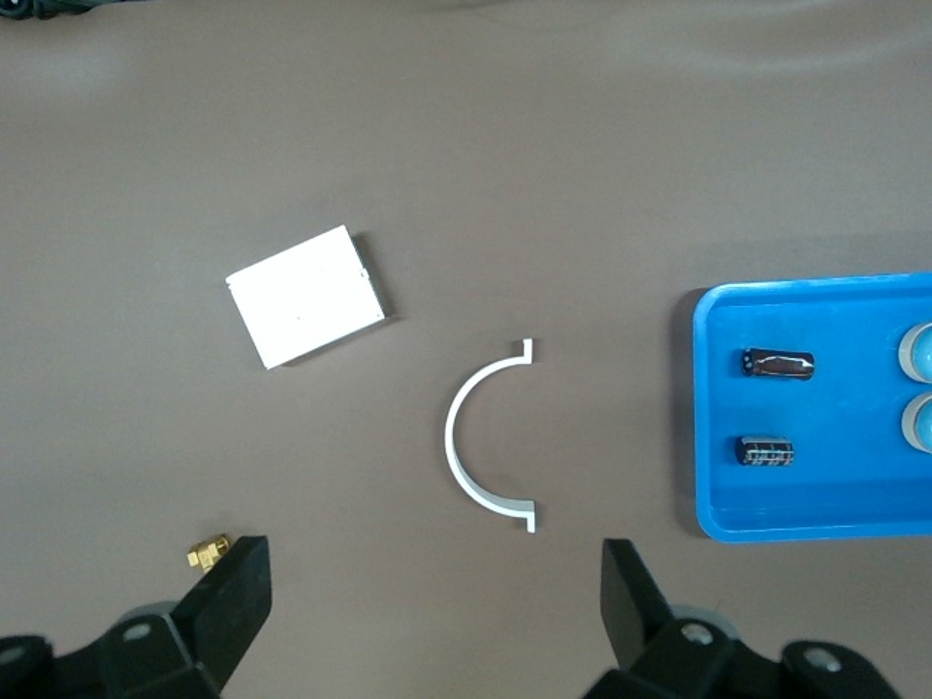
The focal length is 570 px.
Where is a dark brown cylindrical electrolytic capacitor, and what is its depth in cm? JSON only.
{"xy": [759, 363], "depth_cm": 55.7}
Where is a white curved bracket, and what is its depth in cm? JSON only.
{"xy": [513, 508], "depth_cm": 58.2}
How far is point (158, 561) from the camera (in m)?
0.615
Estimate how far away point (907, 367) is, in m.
0.568
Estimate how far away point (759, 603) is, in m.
0.608
